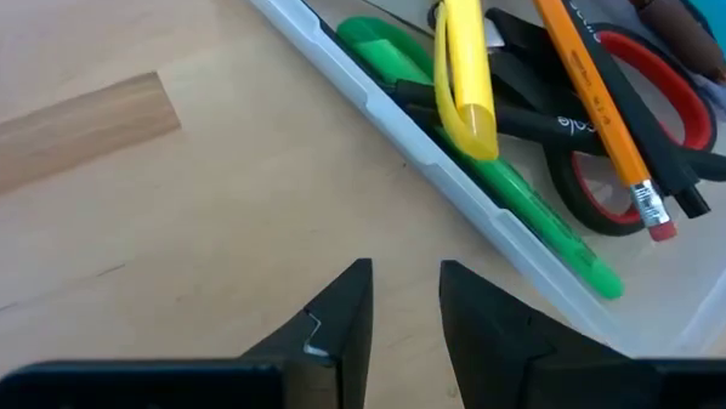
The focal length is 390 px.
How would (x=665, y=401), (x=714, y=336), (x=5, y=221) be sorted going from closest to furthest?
(x=665, y=401) < (x=5, y=221) < (x=714, y=336)

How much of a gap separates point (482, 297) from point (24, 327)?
0.14 metres

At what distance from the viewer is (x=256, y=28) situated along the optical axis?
0.508 feet

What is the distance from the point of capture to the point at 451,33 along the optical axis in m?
0.13

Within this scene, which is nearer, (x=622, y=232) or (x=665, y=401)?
(x=665, y=401)

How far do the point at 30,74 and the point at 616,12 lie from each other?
0.801 feet

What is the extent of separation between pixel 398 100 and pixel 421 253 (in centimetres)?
6.0

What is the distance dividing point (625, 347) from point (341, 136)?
0.454 feet

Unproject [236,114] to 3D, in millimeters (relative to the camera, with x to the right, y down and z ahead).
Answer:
(-47, -34, 148)

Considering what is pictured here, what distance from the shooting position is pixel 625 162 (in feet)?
0.43

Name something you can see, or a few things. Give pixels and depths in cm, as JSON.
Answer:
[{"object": "orange pencil", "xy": [596, 97], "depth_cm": 13.3}, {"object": "yellow pen", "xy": [461, 69], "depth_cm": 12.0}, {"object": "green pen", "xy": [521, 198], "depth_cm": 13.7}]

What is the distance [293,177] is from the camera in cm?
14.9

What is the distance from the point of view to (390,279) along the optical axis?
150 mm

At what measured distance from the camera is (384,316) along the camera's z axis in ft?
0.48

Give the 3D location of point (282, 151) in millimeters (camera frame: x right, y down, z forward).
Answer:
(-30, -20, 149)

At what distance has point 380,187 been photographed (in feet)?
0.51

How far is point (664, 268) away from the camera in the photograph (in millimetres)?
173

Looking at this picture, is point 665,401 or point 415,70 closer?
point 665,401
